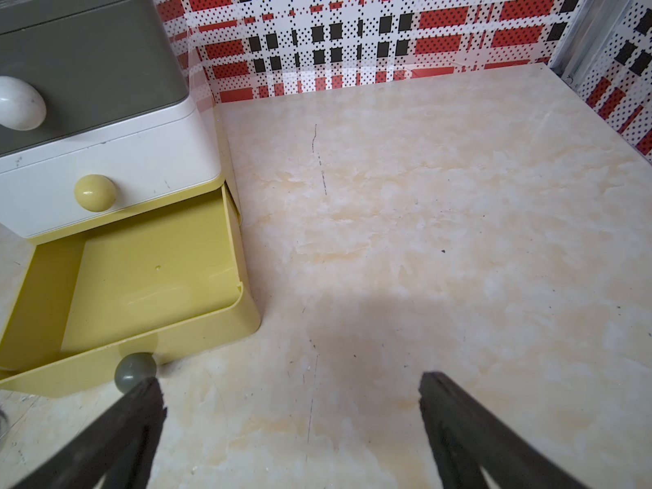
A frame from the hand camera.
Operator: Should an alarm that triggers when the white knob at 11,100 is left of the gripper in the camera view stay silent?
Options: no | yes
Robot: no
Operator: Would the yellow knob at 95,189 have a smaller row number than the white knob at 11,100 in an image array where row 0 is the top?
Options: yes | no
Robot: no
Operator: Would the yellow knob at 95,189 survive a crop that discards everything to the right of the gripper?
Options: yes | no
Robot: yes
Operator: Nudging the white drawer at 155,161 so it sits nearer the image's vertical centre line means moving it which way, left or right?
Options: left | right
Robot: right
